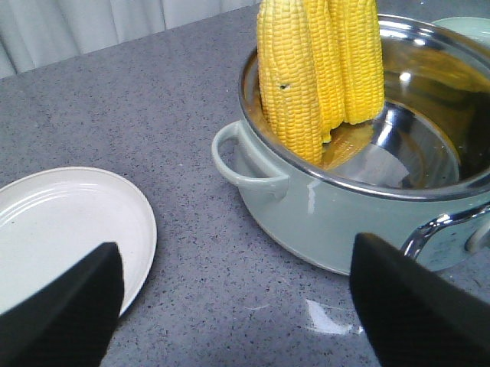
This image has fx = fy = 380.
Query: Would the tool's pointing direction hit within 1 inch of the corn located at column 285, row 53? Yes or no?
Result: no
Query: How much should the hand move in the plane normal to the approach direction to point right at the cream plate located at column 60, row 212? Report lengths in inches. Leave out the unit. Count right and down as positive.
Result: (-6.9, 4.7)
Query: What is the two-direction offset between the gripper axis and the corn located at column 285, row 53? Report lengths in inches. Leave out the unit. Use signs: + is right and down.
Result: (1.7, -1.8)
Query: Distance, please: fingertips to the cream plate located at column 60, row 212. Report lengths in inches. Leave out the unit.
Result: 13.0
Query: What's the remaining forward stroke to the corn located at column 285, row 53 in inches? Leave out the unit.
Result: 8.1
